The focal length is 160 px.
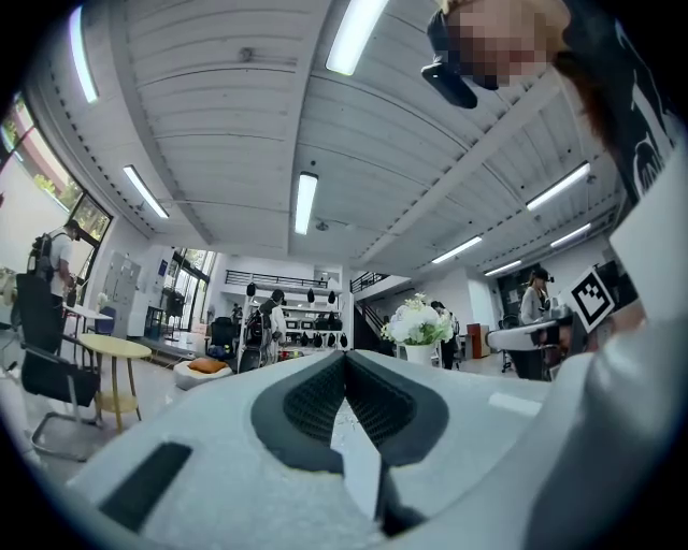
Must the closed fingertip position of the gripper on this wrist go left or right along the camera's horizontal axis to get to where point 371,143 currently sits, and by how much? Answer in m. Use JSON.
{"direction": "right", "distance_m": 0.302}

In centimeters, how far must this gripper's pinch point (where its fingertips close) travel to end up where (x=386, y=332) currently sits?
39.5

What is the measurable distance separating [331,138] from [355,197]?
963mm

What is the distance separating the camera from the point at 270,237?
128.80 inches

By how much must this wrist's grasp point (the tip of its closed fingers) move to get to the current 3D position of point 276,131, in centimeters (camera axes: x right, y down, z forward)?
(-70.8, -152.0, 121.6)

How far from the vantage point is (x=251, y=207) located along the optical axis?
239.9 centimetres

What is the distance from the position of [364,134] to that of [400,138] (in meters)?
0.390

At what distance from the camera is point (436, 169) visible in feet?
5.676

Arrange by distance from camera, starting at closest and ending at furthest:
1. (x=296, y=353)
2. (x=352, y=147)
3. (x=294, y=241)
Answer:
(x=352, y=147), (x=296, y=353), (x=294, y=241)

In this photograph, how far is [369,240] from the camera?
3.450 metres

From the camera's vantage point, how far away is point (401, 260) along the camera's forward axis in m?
4.315

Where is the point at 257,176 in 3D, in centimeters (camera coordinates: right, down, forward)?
(-114.8, -125.8, 184.8)

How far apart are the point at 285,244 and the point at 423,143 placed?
113.81 inches

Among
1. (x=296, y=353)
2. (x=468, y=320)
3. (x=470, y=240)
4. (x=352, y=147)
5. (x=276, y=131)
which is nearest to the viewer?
(x=276, y=131)

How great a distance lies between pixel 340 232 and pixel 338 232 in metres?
0.043

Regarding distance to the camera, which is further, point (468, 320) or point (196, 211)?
point (468, 320)

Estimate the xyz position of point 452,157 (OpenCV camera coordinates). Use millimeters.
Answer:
(1329, -1389, 1526)

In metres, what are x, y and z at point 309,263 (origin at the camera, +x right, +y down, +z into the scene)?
(-0.834, -0.166, 3.890)

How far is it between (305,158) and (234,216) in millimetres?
1800

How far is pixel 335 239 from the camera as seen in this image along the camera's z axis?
11.271 ft

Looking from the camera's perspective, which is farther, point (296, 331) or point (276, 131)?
point (296, 331)

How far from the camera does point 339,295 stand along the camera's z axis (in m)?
3.755

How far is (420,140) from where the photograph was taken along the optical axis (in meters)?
1.406

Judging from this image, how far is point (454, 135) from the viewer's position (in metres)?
1.264

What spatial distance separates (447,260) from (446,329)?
15.335ft

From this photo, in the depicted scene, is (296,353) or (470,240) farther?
(470,240)

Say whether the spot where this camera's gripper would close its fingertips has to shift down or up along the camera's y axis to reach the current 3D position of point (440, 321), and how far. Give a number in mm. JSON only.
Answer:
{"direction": "down", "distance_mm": 80}
